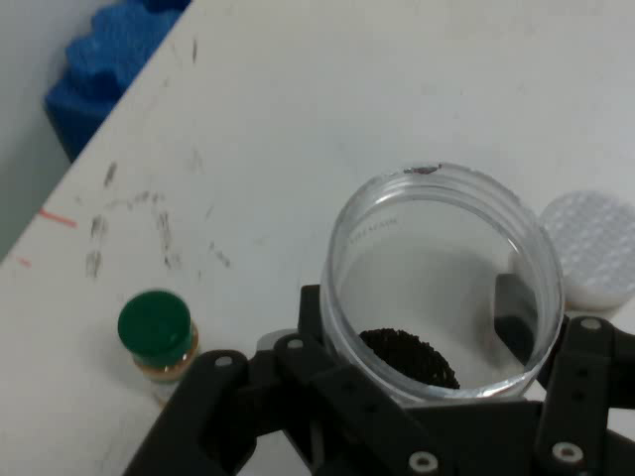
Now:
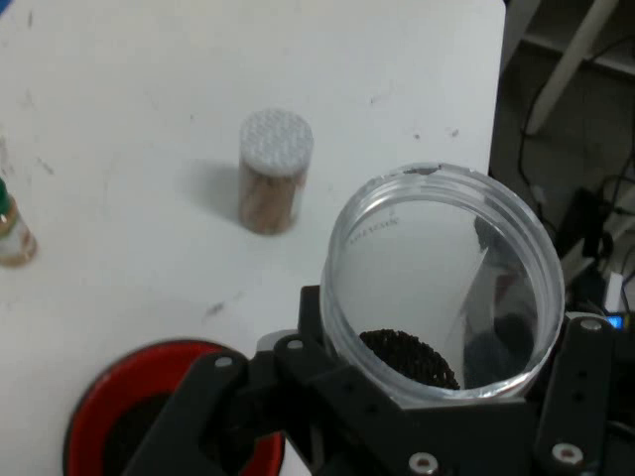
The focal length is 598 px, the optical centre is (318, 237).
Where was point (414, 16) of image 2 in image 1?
out of view
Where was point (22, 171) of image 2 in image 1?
[190, 261]
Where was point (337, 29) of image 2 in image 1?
[587, 59]
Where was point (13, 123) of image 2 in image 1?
[178, 193]
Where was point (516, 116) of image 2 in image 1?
out of view
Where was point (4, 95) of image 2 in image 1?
[166, 155]
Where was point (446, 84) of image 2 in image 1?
out of view
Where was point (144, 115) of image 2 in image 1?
[342, 182]
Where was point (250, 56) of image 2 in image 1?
[474, 98]
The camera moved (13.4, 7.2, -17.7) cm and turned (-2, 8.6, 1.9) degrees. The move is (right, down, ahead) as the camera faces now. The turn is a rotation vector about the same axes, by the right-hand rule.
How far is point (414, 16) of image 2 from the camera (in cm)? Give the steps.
In image 1: out of view, so can't triangulate
Depth ≈ 80.4 cm
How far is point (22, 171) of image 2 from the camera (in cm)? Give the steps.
In image 1: (190, 261)
Lens distortion: small
With the camera's turn undone = (190, 261) rotated by (2, -8.6, -1.9) degrees = (93, 247)
Shift in y = 247 − 171 = 76 px
Pixels from centre = 247 − 237 = 10 px
Depth = (focal length × move down − pixels from centre × move ahead) ÷ shift = (598 × 7.2 − 10 × (-17.7)) ÷ 76 = (4305.6 − (-177)) ÷ 76 = 4482.6 ÷ 76 = 59.0 cm
